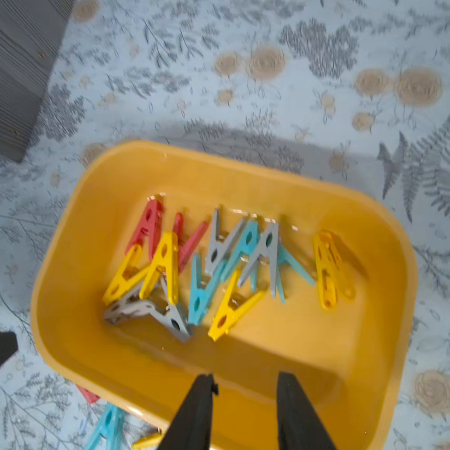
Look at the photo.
Q: Does the ray from the fingers go within 0.04 m of the clothespins at pixel (197, 271)?
(A) Yes
(B) No
A: (B)
Q: Looking at the image, how far left or right of the fingertips is the yellow clothespin at pixel (326, 271)?
(A) 0.065 m to the left
(B) 0.065 m to the right
A: (B)
Q: From this vantage point, how far off is the clothespins at pixel (197, 271)?
(A) 0.235 m
(B) 0.454 m
A: (A)
Q: how far is the yellow clothespin at pixel (326, 271) in front of gripper along the direction its pointing
(A) 0.256 m
(B) 0.121 m
A: (B)
